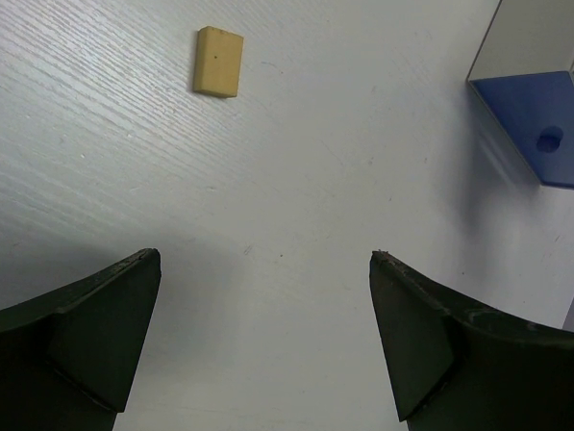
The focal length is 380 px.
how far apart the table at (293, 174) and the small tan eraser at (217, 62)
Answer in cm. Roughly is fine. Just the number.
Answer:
9
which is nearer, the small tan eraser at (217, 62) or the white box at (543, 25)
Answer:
small tan eraser
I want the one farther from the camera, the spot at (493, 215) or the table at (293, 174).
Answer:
spot at (493, 215)
